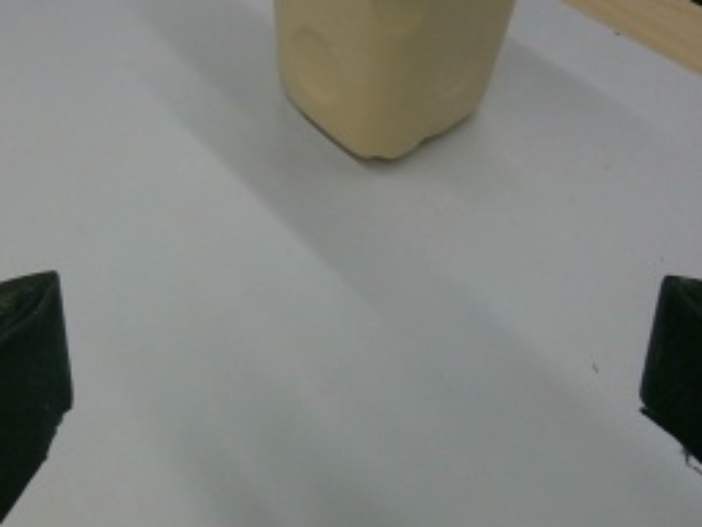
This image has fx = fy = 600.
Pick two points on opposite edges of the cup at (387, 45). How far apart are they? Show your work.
Physical size ≈ 9.6 cm
Edge pixels: (277, 45), (501, 45)
Size in pixels = 501 − 277 = 224 px
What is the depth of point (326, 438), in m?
0.20
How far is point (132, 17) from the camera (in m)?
0.34
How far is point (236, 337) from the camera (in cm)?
22.7
